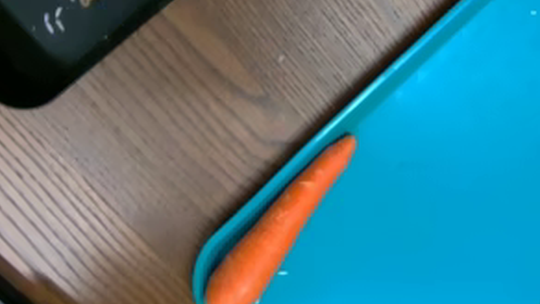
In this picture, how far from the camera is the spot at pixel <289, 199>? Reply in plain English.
Seen from the camera, the spot at pixel <289, 199> lies at a depth of 35.8 cm.
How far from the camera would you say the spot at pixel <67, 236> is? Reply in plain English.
From where the picture was taken, the spot at pixel <67, 236> is about 37.8 cm away.
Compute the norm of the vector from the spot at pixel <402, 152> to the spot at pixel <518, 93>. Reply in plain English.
The distance of the spot at pixel <402, 152> from the spot at pixel <518, 93> is about 8.0 cm.
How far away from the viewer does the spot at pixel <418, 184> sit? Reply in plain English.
From the viewpoint of this photo, the spot at pixel <418, 184> is 37.6 cm away.
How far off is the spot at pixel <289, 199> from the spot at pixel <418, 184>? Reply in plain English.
The estimated distance from the spot at pixel <289, 199> to the spot at pixel <418, 184> is 8.4 cm.
